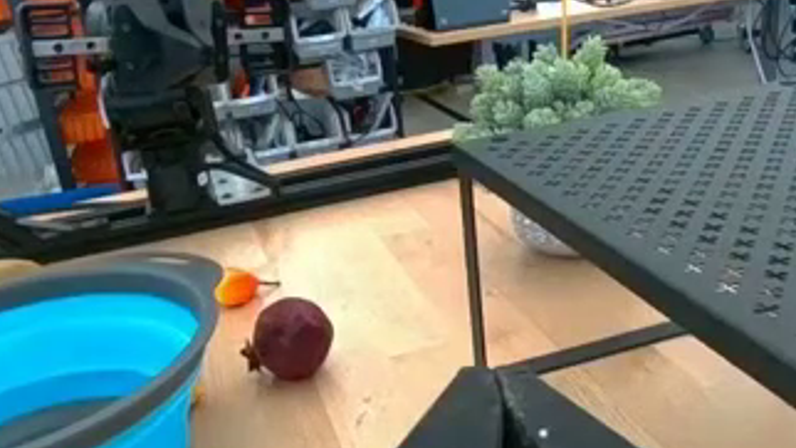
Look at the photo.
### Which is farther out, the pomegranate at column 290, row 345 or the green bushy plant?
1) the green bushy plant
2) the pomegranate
1

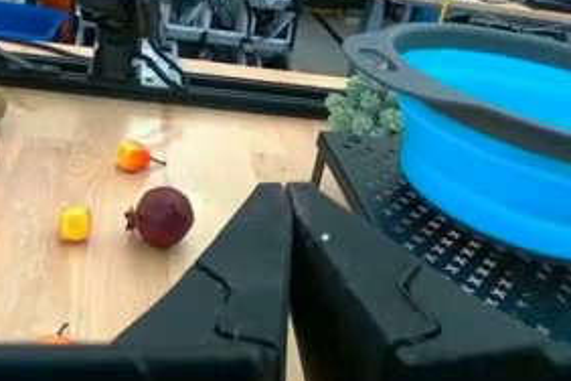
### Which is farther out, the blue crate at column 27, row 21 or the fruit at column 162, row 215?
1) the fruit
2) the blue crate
2

